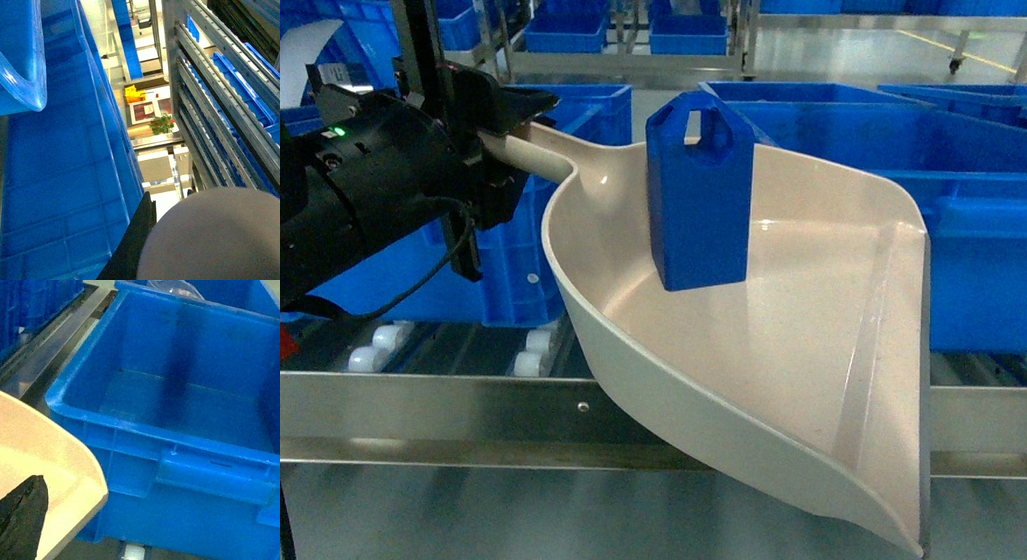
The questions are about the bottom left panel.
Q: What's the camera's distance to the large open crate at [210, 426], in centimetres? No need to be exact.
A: Seen from the camera, the large open crate at [210, 426] lies at a depth of 64 cm.
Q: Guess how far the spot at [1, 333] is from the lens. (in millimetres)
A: The spot at [1, 333] lies at roughly 674 mm from the camera.
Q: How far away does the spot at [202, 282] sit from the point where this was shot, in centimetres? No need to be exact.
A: The camera is separated from the spot at [202, 282] by 102 cm.
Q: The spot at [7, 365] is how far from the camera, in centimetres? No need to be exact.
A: Along the camera's viewing axis, the spot at [7, 365] is 70 cm out.
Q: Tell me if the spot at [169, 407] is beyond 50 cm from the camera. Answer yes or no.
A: Yes.
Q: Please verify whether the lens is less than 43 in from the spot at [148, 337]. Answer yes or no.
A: Yes.
